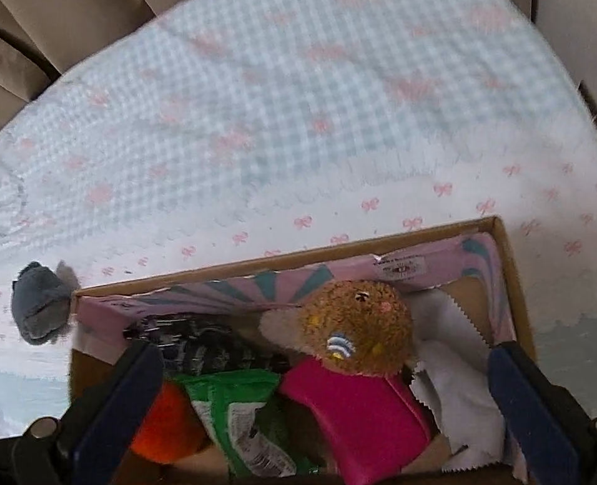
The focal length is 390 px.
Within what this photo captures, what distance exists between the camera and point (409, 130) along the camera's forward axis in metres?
0.318

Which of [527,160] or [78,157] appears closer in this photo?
[527,160]

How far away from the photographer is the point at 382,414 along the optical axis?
0.696ft

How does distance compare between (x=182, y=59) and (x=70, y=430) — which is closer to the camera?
(x=70, y=430)

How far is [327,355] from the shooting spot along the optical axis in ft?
0.709

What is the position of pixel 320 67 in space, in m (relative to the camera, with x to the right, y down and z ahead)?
(0.022, -0.187, 0.379)

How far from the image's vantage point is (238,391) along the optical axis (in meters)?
0.238

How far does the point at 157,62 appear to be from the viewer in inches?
18.08

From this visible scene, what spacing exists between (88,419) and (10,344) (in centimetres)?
55.8

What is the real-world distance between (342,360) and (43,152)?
0.614 m

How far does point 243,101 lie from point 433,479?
39.9cm

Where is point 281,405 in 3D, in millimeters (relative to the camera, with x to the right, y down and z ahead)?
(-14, 122, 271)

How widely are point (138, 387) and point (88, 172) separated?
0.483 metres

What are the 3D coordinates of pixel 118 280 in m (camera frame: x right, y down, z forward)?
(-0.202, 0.043, 0.394)

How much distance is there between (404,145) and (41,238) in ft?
1.682

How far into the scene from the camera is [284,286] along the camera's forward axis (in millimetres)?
241

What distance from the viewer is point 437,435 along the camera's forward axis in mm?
220

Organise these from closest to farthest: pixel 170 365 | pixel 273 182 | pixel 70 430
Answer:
1. pixel 70 430
2. pixel 170 365
3. pixel 273 182

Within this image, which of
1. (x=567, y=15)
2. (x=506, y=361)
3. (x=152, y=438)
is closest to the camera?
(x=506, y=361)

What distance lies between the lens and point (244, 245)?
0.345 meters

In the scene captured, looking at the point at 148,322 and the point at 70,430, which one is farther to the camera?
the point at 148,322

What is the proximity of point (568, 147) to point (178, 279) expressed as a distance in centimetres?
32.7

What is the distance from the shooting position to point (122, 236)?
411mm
